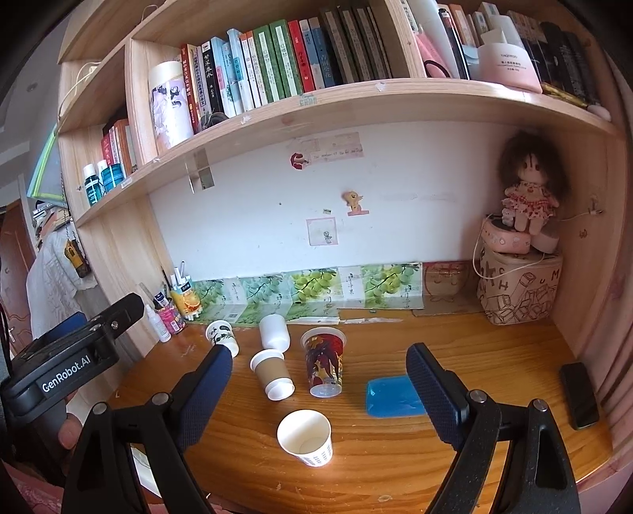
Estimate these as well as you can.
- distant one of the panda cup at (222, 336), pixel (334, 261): pixel (334, 261)
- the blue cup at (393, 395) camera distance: 33.4 cm
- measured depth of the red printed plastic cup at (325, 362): 41.0 cm
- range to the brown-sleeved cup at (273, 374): 41.6 cm
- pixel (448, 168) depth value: 44.9 cm
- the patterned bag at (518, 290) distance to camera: 39.7 cm
